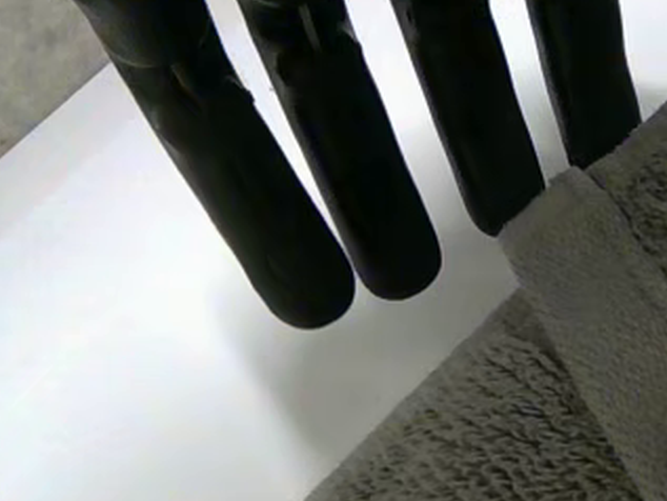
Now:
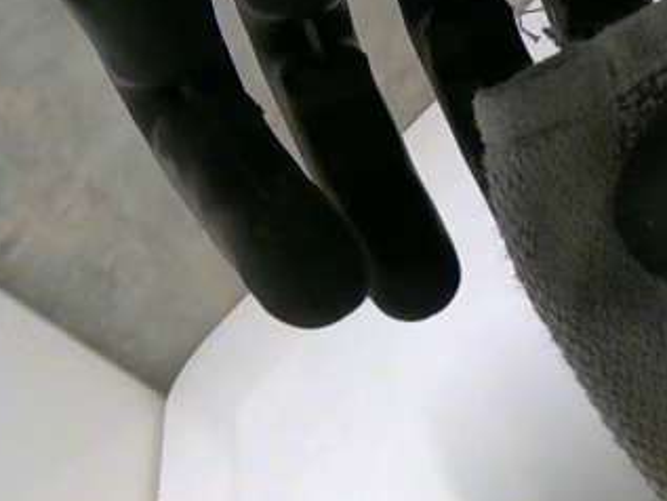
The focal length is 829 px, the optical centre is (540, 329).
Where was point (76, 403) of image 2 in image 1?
out of view
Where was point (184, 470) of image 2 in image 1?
out of view
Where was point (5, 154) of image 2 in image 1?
out of view
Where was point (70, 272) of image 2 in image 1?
out of view
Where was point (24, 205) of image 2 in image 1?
out of view
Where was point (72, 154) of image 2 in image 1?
out of view
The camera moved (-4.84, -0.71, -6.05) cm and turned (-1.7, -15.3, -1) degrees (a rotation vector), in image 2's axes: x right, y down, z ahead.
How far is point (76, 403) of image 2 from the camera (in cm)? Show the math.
Match in image 1: out of view, so can't triangulate
Depth ~ 49.8 cm
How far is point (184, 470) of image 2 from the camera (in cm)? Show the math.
Match in image 1: out of view, so can't triangulate
Depth ~ 47.2 cm
